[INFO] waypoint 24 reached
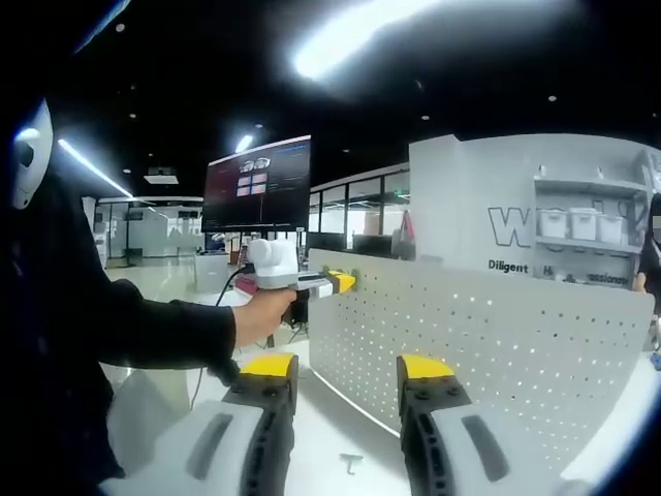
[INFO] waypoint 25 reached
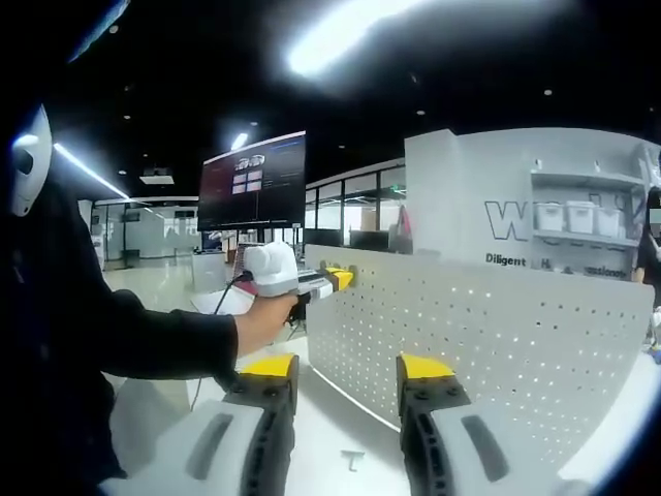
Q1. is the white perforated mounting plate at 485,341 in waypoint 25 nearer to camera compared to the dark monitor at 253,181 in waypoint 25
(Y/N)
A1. Y

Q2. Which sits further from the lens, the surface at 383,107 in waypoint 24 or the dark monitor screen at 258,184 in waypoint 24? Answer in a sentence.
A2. The more distant is the surface at 383,107 in waypoint 24.

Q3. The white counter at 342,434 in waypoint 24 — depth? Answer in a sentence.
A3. I'd say 0.34 meters.

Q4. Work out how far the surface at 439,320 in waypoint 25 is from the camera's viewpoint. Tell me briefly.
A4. Depth: 0.28 meters.

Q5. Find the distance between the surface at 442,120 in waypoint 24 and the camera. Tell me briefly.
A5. Somewhere near 2.16 meters.

